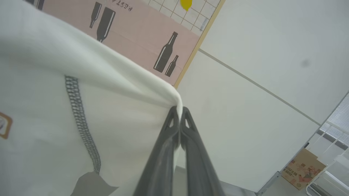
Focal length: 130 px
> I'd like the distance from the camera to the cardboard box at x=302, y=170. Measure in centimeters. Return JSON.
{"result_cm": 122.5}
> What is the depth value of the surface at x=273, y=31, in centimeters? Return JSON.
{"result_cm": 64.7}
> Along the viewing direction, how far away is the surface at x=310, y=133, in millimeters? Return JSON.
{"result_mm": 869}
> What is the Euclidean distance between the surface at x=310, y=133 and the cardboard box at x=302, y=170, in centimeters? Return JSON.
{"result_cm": 64.4}
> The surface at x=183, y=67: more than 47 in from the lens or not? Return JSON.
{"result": false}
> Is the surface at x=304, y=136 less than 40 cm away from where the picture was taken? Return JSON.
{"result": false}
